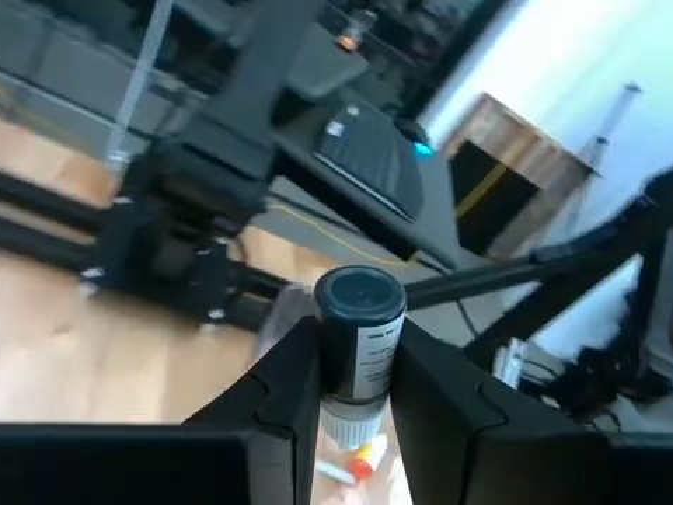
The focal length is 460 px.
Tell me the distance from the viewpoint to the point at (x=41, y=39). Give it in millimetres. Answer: 2372 millimetres
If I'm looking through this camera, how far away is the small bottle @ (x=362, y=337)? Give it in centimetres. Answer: 8.6 centimetres
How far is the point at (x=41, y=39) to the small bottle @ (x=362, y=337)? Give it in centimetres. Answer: 304.0 centimetres
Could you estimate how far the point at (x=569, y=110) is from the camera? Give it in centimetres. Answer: 306.4 centimetres
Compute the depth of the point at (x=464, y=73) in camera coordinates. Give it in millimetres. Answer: 3190 millimetres
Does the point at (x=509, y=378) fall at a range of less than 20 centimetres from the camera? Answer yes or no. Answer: No
